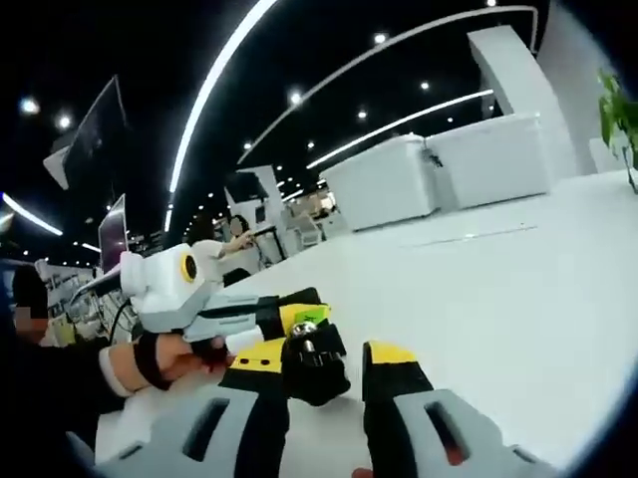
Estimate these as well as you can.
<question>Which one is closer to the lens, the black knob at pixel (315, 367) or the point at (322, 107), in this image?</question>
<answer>The black knob at pixel (315, 367).</answer>
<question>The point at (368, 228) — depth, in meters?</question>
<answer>0.9 meters.</answer>
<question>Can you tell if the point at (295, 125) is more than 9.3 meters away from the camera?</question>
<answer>No.</answer>
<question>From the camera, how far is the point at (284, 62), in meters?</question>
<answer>2.0 meters.</answer>
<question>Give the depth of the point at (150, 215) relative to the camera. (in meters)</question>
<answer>3.6 meters.</answer>
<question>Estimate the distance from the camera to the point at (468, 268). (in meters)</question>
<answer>0.2 meters.</answer>
